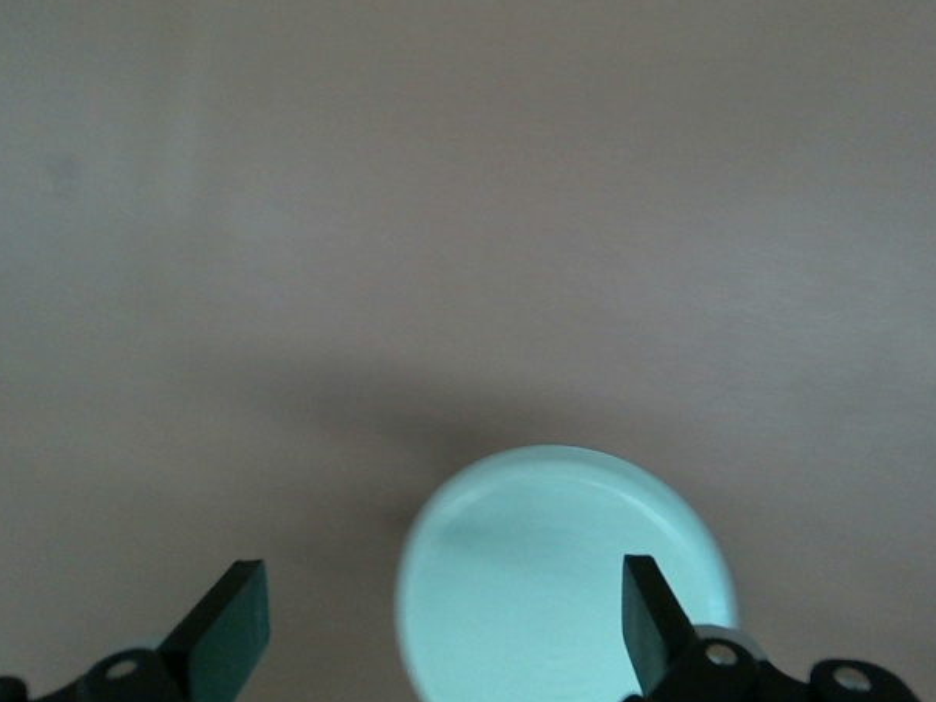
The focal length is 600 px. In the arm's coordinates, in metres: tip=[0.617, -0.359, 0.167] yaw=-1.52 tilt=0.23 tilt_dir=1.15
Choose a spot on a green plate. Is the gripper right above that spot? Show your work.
Green plate: at (567, 585)
Spot straight below the gripper: (524, 465)
Offset right in the picture ≈ 0.021 m
Offset up in the picture ≈ -0.059 m
Picture right, in the arm's axes = (cos(yaw), sin(yaw)) = (cos(-1.52), sin(-1.52)) = (0.051, -0.999)
Picture up, in the arm's axes = (-sin(yaw), cos(yaw)) = (0.999, 0.051)
Move = offset right * picture right + offset up * picture up = 0.021 * (0.051, -0.999) + (-0.059) * (0.999, 0.051) = (-0.058, -0.024) m
Goal = tip + move = (0.617, -0.359) + (-0.058, -0.024) = (0.559, -0.383) m
Length of the move = sqrt((-0.058)^2 + (-0.024)^2) = 0.063 m
Lined up (within 0.02 m)? 0.063 >= 0.02, so no
